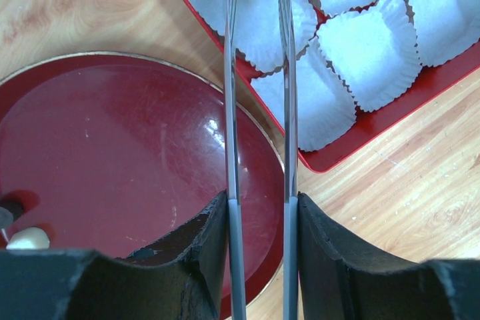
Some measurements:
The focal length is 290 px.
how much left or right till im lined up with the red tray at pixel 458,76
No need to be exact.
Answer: Just about 143 millimeters to the right.
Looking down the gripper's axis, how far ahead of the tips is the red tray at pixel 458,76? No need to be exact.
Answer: Close to 102 millimeters.
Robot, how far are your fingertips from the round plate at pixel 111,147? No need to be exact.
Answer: 184 millimeters.
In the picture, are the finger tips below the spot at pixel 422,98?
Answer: Yes.
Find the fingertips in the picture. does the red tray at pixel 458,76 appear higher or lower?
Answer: The red tray at pixel 458,76 is higher in the picture.
